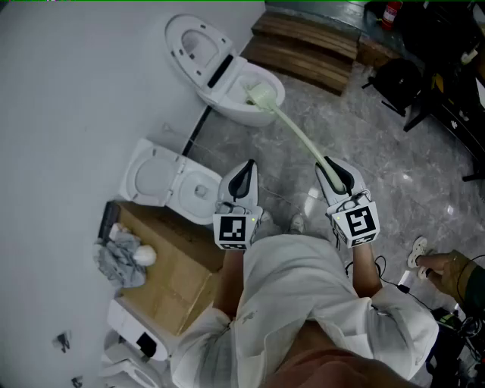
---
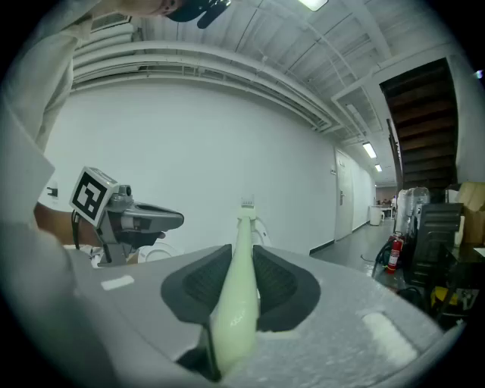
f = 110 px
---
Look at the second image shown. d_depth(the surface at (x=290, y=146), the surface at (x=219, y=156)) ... 0.38 m
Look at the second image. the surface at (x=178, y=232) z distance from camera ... 0.92 m
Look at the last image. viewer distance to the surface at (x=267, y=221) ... 1.27 m
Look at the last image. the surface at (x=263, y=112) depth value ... 1.37 m
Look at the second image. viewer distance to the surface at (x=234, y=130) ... 1.19 m
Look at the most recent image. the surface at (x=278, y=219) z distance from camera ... 1.33 m
